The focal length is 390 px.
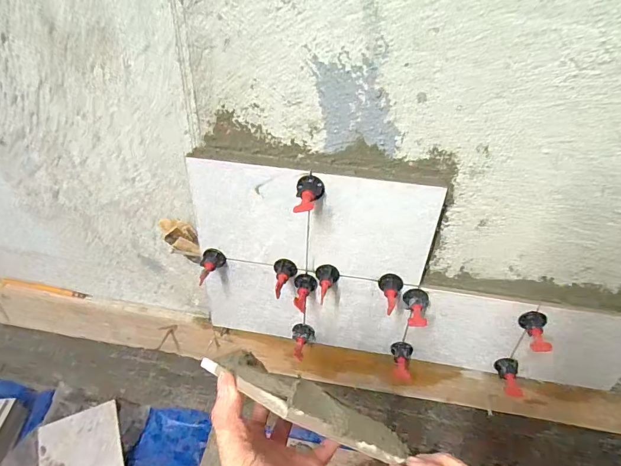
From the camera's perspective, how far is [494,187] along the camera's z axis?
434mm

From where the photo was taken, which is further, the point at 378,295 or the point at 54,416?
the point at 54,416

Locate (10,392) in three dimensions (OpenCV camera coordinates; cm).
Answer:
(-71.1, 37.9, 92.5)

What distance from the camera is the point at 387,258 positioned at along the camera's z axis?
498mm

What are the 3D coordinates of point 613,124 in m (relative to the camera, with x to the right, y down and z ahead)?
(0.291, -0.104, 0.375)

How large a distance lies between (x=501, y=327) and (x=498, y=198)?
0.198 meters

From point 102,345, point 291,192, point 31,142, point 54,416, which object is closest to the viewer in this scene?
point 291,192

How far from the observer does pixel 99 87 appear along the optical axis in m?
0.448

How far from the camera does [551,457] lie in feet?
2.430

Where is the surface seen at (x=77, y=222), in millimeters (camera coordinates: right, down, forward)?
(-346, -15, 579)

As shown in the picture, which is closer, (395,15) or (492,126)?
(395,15)

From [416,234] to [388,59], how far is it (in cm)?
19.7

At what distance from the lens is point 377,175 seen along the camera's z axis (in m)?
0.447

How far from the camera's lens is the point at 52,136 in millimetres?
501

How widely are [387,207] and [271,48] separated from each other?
0.686 feet

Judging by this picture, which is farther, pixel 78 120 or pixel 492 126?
pixel 78 120

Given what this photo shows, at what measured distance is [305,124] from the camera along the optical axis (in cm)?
42.8

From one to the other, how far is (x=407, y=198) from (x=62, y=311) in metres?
0.649

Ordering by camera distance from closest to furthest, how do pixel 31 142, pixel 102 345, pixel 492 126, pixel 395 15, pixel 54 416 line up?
1. pixel 395 15
2. pixel 492 126
3. pixel 31 142
4. pixel 102 345
5. pixel 54 416

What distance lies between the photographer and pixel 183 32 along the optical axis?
395 mm

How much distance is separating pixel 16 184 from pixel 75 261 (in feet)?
0.477

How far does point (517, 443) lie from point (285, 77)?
798 millimetres

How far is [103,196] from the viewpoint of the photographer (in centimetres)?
54.1
